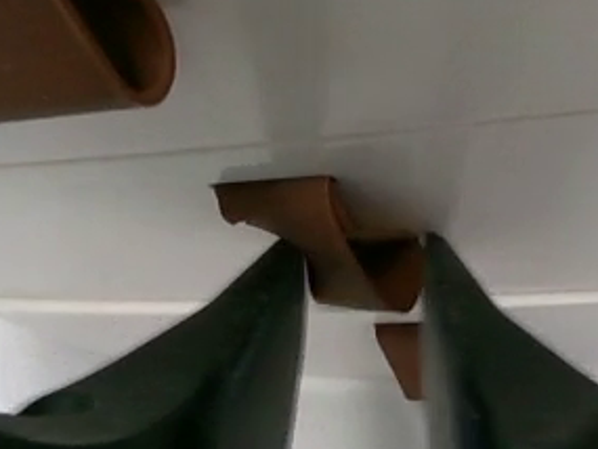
- Tell me the depth offset from the spot at 19,74 to the spot at 319,212. Answer in a sentence.
- The difference in camera distance, the spot at 319,212 minus the spot at 19,74, is 4.3 centimeters.
- Is the spot at 370,68 further away from the camera than the spot at 303,395?
- nope
- Distance of the spot at 280,265 relative to the spot at 319,212? Answer in a sentence.
- The direct distance between the spot at 319,212 and the spot at 280,265 works out to 1.2 centimeters.
- Can you tell if the spot at 473,181 is more than 24 centimeters away from the camera?
- nope
- If I'm looking through this camera, how far away is the spot at 7,387? Answer in a sentence.
- The camera is separated from the spot at 7,387 by 30.8 centimeters.
- Does the spot at 280,265 fall at a range of less than 30 centimeters from the camera?
- yep
- For the log: distance between the spot at 19,74 and the spot at 370,68? Answer in a sentence.
- The straight-line distance between the spot at 19,74 and the spot at 370,68 is 3.8 centimeters.
